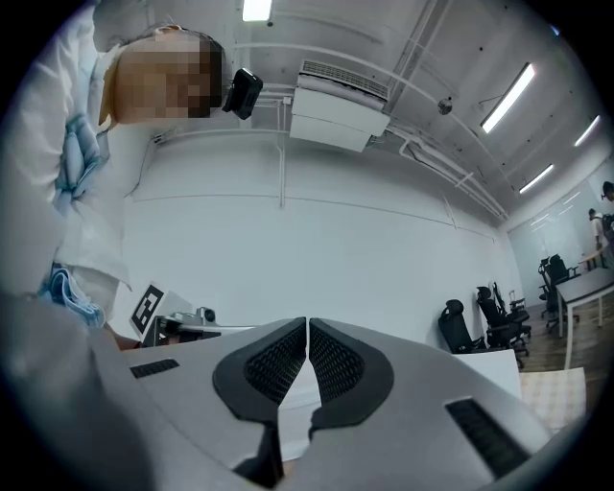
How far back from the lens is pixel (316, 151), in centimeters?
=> 165.3 cm
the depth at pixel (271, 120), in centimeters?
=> 151.3 cm
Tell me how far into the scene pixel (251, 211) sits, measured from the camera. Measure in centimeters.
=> 110.8 cm
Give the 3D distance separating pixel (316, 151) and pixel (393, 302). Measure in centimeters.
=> 187.9 cm
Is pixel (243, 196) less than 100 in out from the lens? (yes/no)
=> yes
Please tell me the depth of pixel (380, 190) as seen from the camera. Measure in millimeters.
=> 1603 mm
